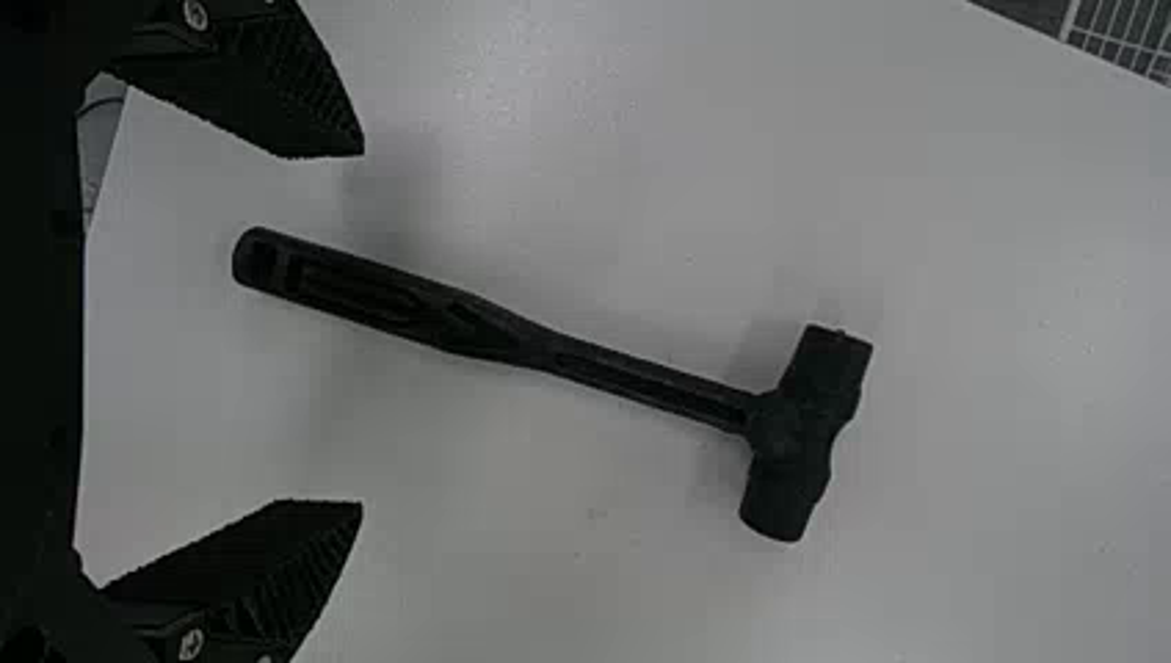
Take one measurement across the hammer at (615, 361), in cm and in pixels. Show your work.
Physical size ≈ 18.8 cm
Opposite edges: (296, 237), (831, 445)
Size in the image = √((831 − 296)² + (445 − 237)²) = 574 px
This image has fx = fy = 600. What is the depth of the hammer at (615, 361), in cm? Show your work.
Distance = focal length × physical size / size in the image = 600 × 18.8 / 574 = 19.7 cm
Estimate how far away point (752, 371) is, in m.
0.209
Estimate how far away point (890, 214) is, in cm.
20.0
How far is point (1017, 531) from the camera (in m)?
0.214
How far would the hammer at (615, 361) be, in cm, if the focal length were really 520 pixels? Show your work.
Distance = focal length × physical size / size in the image = 520 × 18.8 / 574 = 17.0 cm
